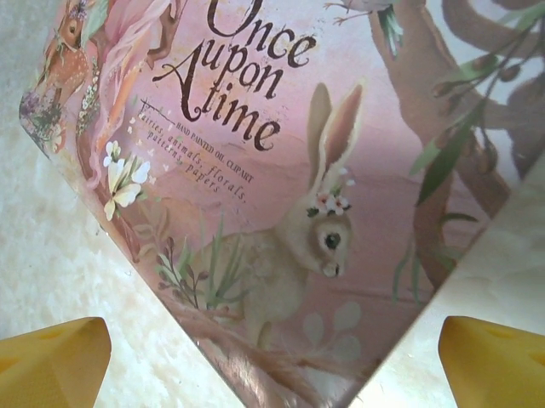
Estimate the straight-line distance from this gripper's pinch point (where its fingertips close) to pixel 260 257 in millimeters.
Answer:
23

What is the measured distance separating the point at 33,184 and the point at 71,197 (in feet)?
0.279

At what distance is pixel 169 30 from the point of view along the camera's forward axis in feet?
0.465

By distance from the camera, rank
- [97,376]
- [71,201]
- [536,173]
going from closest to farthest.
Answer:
1. [97,376]
2. [536,173]
3. [71,201]

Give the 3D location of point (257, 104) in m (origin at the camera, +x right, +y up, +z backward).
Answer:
(-0.005, 0.034, -0.112)

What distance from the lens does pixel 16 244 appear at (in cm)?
37.4

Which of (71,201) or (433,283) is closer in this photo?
(433,283)

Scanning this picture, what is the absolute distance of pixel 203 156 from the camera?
0.123 meters

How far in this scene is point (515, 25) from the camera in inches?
2.96

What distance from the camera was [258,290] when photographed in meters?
0.103

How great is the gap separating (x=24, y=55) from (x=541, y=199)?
54.7 cm

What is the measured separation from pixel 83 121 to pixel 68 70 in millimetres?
38

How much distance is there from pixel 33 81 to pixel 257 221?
18.9 centimetres

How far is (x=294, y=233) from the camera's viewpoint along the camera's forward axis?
99 millimetres

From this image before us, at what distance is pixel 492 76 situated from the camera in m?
0.076

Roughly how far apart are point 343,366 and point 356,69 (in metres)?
0.081

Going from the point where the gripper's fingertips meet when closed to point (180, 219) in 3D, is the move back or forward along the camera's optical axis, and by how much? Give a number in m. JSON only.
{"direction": "forward", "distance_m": 0.031}

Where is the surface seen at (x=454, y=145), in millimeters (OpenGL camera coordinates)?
(43, 15, -79)

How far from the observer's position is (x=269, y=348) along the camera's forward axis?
0.099 m

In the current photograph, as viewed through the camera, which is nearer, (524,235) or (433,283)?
(433,283)

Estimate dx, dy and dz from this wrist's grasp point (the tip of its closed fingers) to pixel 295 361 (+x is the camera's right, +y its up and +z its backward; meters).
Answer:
(0.006, -0.008, 0.000)

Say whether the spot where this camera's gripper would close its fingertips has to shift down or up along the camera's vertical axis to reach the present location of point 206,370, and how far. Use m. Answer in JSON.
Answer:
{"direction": "down", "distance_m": 0.070}

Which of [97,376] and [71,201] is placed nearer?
[97,376]

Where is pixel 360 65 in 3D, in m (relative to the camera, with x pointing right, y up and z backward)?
(0.025, 0.040, -0.094)

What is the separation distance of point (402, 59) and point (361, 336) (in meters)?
0.073

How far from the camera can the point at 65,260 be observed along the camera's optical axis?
1.039 feet

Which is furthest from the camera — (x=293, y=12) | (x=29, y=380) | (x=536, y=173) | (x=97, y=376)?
(x=536, y=173)
